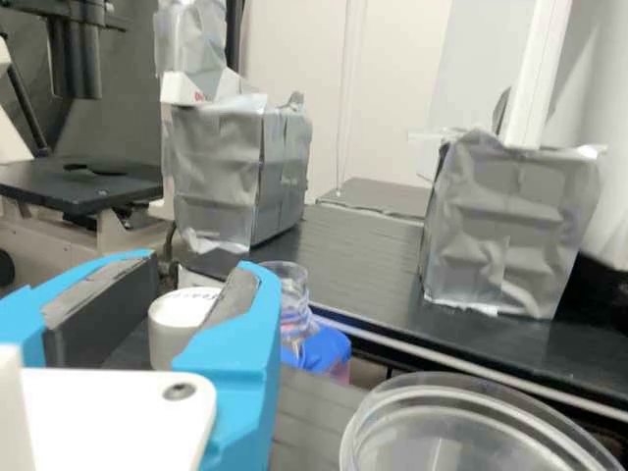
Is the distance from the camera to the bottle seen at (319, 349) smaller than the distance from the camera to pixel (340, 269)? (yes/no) yes
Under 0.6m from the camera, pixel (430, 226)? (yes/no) yes
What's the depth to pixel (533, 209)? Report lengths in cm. 27.6cm
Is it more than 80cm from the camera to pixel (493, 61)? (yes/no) no
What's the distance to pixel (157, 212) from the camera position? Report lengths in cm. 41.3cm
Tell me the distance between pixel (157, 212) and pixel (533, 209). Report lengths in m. 0.323m
